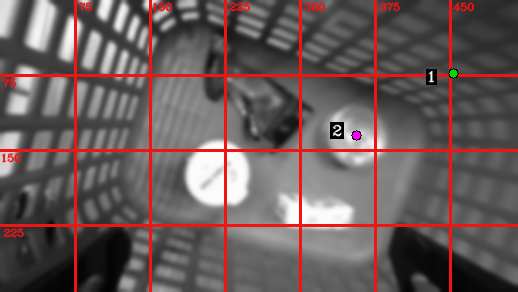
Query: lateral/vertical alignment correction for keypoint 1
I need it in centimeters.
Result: 17.7 right and 2.8 up
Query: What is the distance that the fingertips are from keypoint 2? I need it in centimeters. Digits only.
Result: 24.4
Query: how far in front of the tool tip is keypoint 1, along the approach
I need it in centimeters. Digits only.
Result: 17.2
